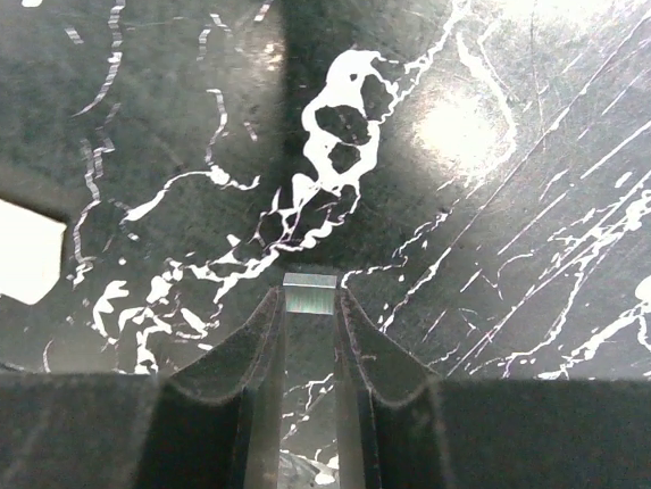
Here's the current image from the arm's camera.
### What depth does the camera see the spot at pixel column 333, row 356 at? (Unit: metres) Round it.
0.19 metres.

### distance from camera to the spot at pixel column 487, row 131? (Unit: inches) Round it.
5 inches from the camera.

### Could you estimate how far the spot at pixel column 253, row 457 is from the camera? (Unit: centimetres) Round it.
About 6 centimetres from the camera.

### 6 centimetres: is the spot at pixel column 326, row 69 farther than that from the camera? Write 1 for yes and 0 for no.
1

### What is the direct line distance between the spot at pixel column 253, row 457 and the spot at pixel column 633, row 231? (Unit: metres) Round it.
Just about 0.14 metres.

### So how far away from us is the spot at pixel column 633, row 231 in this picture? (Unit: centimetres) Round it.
About 14 centimetres.

